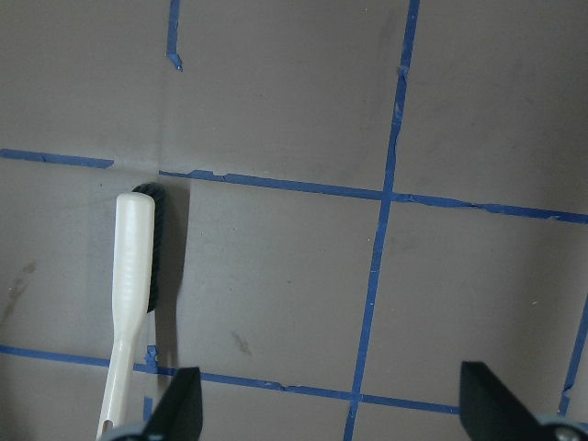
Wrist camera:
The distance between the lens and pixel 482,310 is 48 cm.
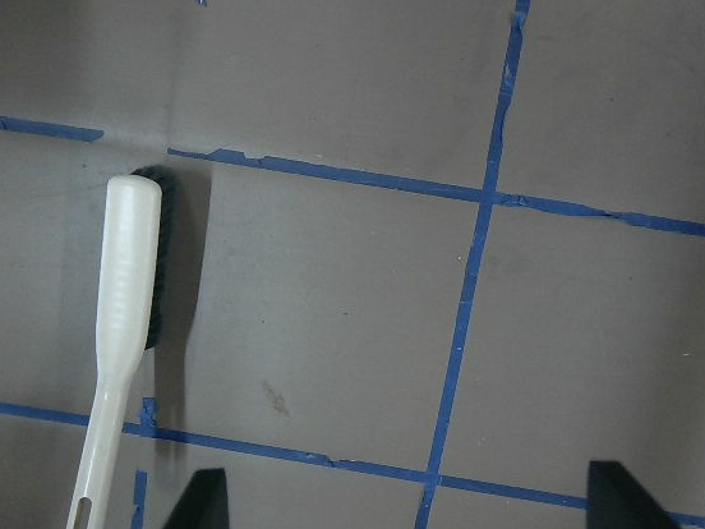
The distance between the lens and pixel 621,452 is 49 cm.
